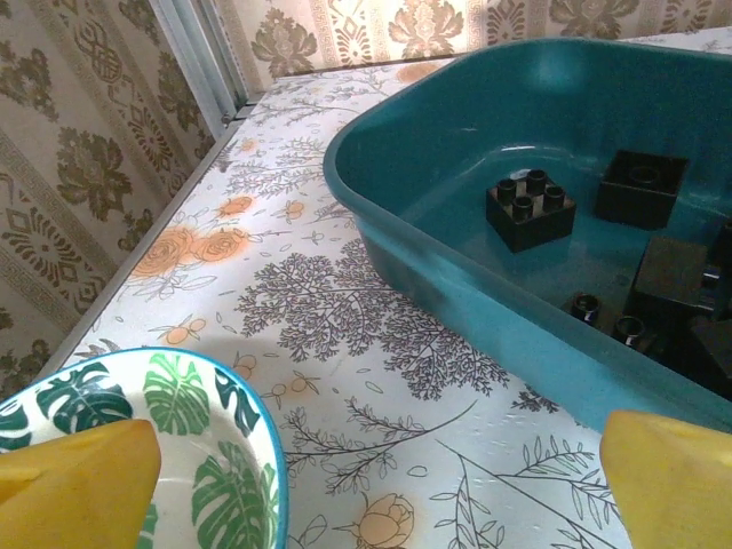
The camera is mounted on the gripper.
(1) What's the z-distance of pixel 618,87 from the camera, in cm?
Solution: approx. 22.2 cm
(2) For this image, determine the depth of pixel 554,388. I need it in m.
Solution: approx. 0.148 m
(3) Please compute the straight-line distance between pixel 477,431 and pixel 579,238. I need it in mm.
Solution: approx. 112 mm
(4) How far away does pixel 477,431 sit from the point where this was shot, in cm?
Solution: approx. 16.5 cm
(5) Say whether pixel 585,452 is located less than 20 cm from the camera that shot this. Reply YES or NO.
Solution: YES
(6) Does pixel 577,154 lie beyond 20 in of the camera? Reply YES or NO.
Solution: NO
